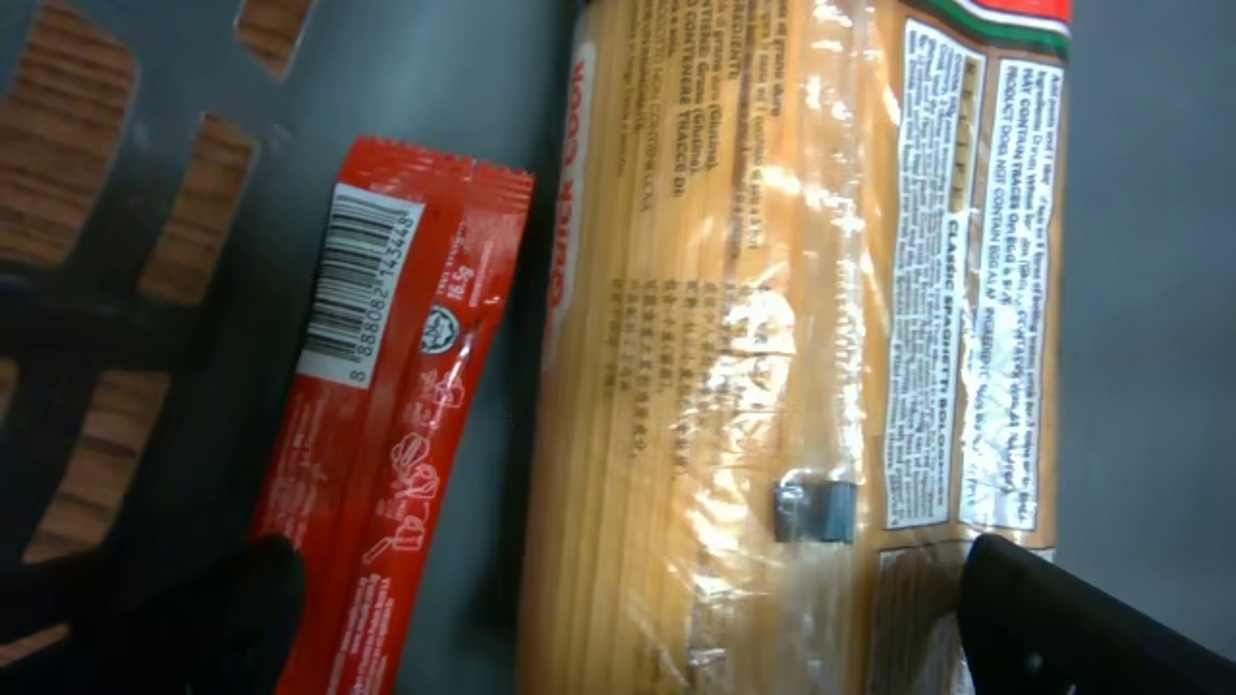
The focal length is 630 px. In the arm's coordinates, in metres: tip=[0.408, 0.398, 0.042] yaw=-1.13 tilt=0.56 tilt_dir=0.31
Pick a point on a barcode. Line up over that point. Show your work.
Barcode: pixel (375, 221)
Spot straight below the gripper: (614, 571)
Gap right in the image ≈ -0.038 m
Gap up in the image ≈ 0.053 m
Image right, in the arm's axes = (cos(yaw), sin(yaw)) = (cos(-1.13), sin(-1.13)) = (0.427, -0.904)
Image up, in the arm's axes = (-sin(yaw), cos(yaw)) = (0.904, 0.427)
Move = gap right × image right + gap up × image up = -0.038 × (0.427, -0.904) + 0.053 × (0.904, 0.427) = (0.032, 0.057) m
Target = tip + move = (0.408, 0.398) + (0.032, 0.057) = (0.440, 0.455) m
Distance to move = √(0.032² + 0.057²) = 0.065 m
Lined up before moving (within 0.02 m)? 0.065 ≥ 0.02, so no
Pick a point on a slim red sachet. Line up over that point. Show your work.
Slim red sachet: pixel (427, 209)
Spot straight below the gripper: (614, 571)
Gap right in the image ≈ -0.030 m
Gap up in the image ≈ 0.056 m
Image right, in the arm's axes = (cos(yaw), sin(yaw)) = (cos(-1.13), sin(-1.13)) = (0.427, -0.904)
Image up, in the arm's axes = (-sin(yaw), cos(yaw)) = (0.904, 0.427)
Move = gap right × image right + gap up × image up = -0.030 × (0.427, -0.904) + 0.056 × (0.904, 0.427) = (0.038, 0.051) m
Target = tip + move = (0.408, 0.398) + (0.038, 0.051) = (0.446, 0.449) m
Distance to move = √(0.038² + 0.051²) = 0.064 m
Lined up before moving (within 0.02 m)? 0.064 ≥ 0.02, so no
